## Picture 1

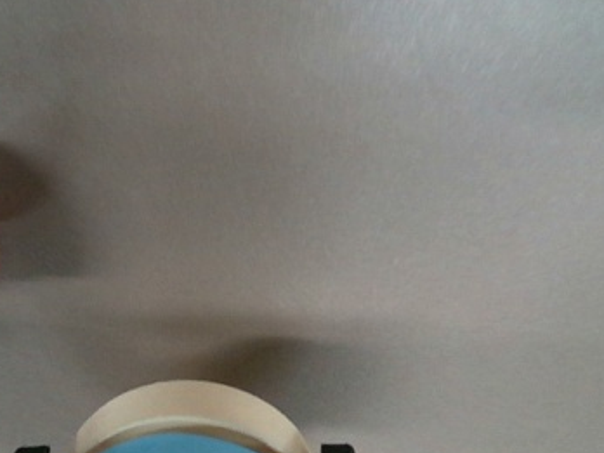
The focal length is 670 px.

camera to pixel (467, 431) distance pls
0.189 m
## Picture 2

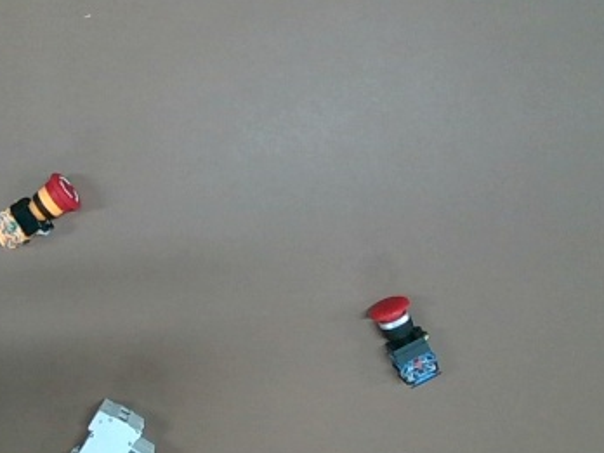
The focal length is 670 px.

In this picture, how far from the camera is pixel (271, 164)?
0.623 m
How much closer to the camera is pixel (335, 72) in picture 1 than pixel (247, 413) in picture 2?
0.486 m
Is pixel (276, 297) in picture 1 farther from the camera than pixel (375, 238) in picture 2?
No
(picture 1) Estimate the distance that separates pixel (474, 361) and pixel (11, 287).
0.122 m
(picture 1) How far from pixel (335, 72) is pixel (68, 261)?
0.079 m
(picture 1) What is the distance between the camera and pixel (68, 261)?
0.162 m
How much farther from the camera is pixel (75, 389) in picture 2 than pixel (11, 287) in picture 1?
0.452 m
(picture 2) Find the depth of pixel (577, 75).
0.651 m
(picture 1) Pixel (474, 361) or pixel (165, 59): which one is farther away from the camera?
Pixel (474, 361)
